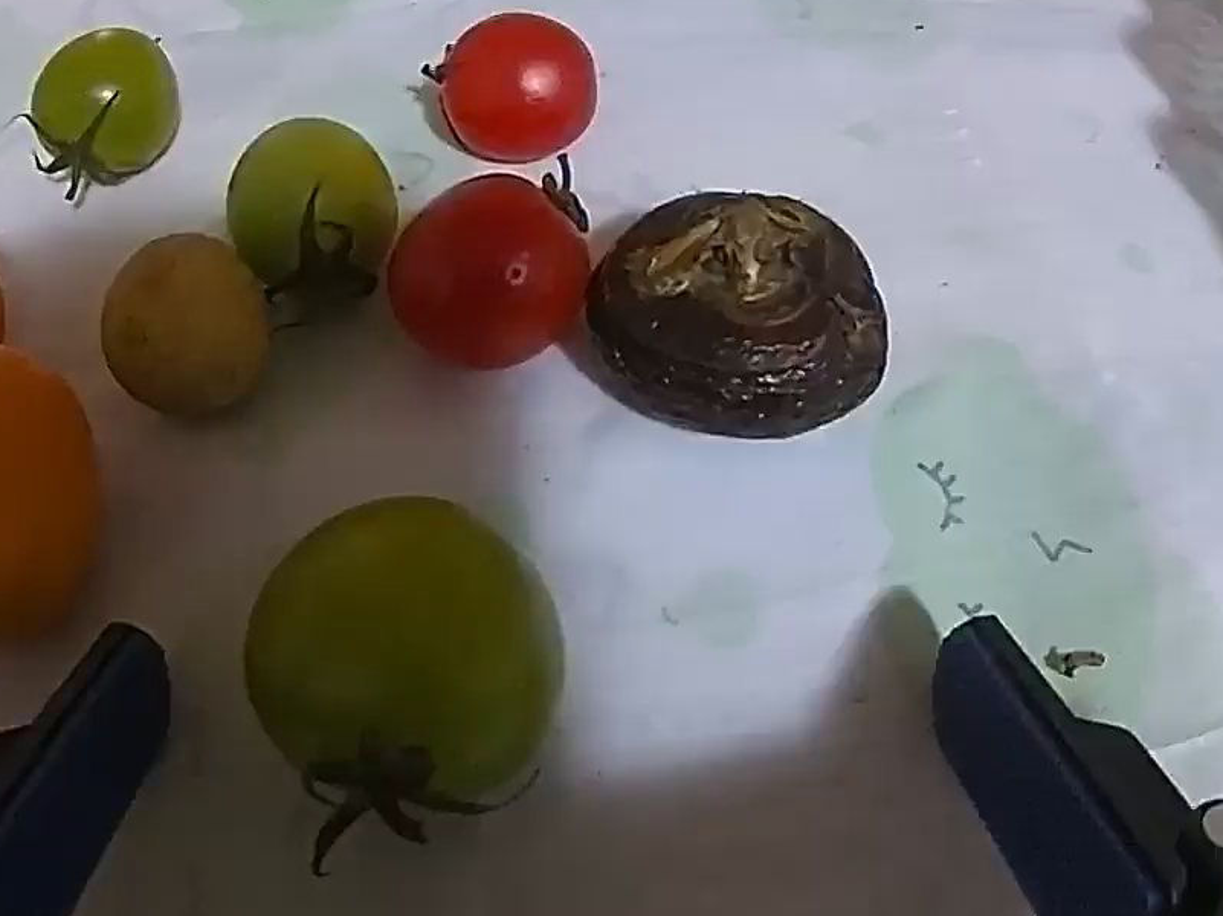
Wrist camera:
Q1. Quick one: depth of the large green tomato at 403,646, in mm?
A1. 88 millimeters

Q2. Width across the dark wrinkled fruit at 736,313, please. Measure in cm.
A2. 4.2 centimeters

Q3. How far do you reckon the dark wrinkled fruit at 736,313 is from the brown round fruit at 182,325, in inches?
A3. 2.9 inches

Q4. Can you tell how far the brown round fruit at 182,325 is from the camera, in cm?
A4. 12.3 centimeters

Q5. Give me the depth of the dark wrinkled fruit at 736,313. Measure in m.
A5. 0.119 meters

